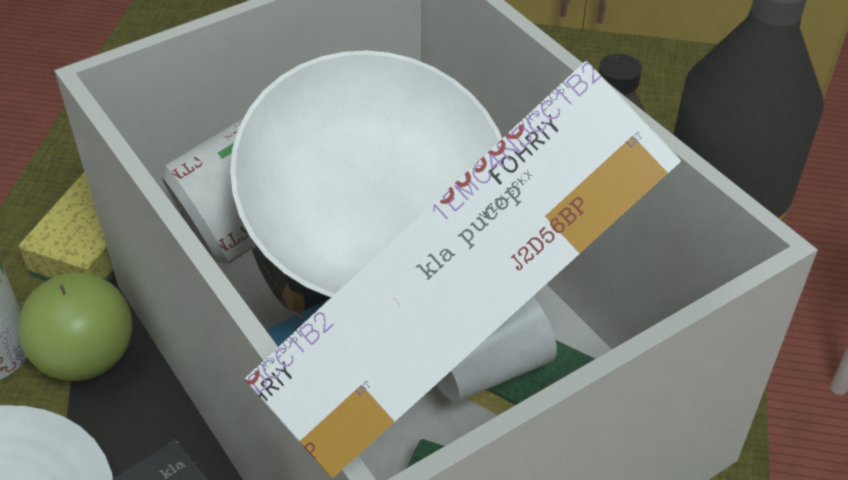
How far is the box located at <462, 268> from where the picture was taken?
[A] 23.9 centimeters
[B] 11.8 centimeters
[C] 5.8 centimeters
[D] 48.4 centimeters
D
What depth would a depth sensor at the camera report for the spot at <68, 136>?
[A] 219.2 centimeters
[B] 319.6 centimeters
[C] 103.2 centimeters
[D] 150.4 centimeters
C
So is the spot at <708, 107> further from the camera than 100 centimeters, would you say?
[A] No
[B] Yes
A
